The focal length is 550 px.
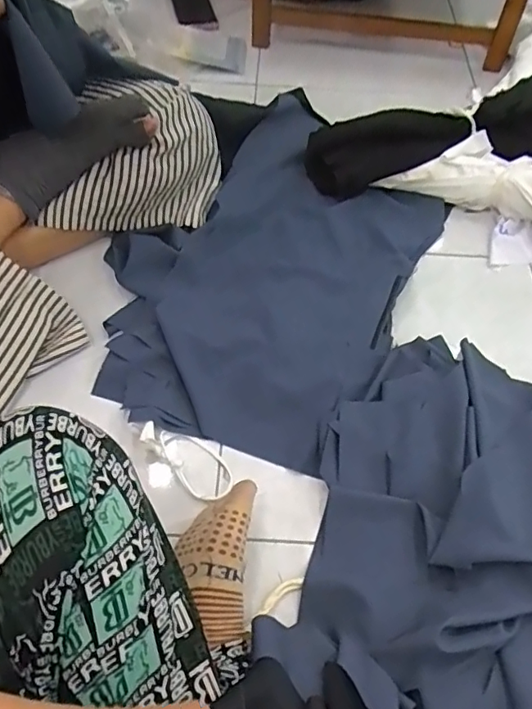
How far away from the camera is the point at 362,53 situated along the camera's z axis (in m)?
1.124

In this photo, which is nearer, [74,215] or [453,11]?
[74,215]

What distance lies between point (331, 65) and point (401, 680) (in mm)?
1083

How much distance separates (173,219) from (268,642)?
547 mm

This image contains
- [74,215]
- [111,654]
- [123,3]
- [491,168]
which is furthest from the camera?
[123,3]

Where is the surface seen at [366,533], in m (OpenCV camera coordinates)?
(0.097, 0.172, 0.527)

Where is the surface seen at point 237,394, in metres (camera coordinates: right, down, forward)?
(-0.031, 0.044, 0.606)

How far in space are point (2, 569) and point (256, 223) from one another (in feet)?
1.694

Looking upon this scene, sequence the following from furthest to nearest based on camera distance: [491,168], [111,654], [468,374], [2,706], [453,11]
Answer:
1. [453,11]
2. [491,168]
3. [468,374]
4. [111,654]
5. [2,706]

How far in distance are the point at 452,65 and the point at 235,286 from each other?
75.4 centimetres

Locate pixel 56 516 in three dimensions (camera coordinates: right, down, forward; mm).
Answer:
(-133, 103, 348)

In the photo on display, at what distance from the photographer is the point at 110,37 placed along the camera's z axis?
1.010 m

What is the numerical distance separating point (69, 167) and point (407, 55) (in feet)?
2.624

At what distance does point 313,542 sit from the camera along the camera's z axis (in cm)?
53.4

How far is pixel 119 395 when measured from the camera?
0.616m

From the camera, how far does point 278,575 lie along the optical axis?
0.513 m

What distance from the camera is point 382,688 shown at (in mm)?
438

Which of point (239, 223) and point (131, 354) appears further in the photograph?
point (239, 223)

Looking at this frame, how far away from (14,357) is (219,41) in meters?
0.788

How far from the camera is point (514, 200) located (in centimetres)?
76.7

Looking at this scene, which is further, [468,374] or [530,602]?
[468,374]

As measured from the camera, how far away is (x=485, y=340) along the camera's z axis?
0.681 metres

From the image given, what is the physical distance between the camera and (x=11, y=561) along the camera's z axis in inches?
13.08
